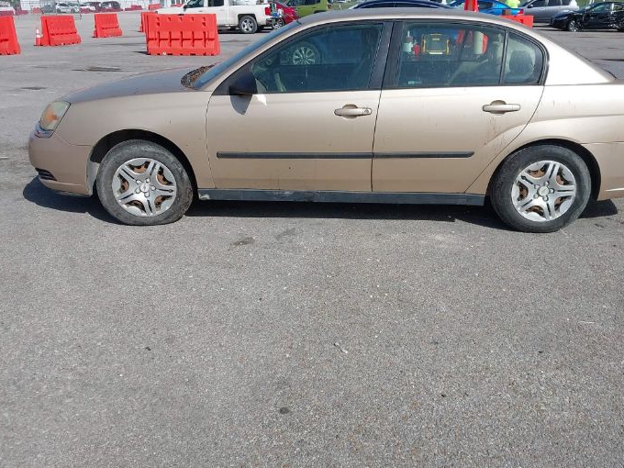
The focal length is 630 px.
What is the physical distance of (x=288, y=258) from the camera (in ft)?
14.4

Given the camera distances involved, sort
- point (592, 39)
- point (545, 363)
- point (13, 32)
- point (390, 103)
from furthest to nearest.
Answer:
point (592, 39), point (13, 32), point (390, 103), point (545, 363)

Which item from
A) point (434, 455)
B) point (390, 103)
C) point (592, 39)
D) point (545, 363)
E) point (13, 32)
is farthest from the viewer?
point (592, 39)

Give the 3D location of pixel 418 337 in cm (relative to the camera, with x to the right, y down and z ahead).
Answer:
(58, 56, 337)

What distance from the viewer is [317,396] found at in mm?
2909

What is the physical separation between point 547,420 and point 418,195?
2.32 metres

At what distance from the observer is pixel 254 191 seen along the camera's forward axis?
4860 mm

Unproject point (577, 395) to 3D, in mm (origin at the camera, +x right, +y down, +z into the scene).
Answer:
(1234, 748, 2880)

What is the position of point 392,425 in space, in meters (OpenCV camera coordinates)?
(0.35, 0.82, 2.71)

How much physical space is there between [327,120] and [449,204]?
1.20 metres

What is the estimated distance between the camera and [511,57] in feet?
14.8

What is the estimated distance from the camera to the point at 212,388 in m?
2.98

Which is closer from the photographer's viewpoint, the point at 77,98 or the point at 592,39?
the point at 77,98

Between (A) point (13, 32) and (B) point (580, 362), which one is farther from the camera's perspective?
(A) point (13, 32)

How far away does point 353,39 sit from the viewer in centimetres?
467

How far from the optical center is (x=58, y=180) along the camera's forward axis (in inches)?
199

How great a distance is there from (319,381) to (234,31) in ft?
98.9

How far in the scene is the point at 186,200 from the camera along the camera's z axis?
4.94 m

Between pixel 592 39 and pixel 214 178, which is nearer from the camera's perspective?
pixel 214 178

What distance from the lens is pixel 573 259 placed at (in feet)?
14.1

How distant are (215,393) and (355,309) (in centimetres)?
105

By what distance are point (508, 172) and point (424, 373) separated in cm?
211

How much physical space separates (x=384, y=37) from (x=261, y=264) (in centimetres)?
191
